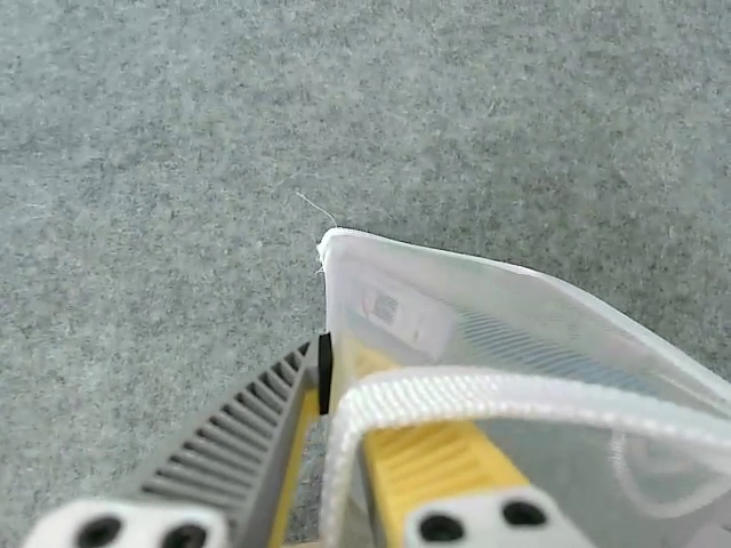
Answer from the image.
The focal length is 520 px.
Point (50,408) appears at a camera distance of 0.263 m.
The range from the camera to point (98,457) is 0.263 m.
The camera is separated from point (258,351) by 0.275 m.
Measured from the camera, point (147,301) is 0.272 m away.
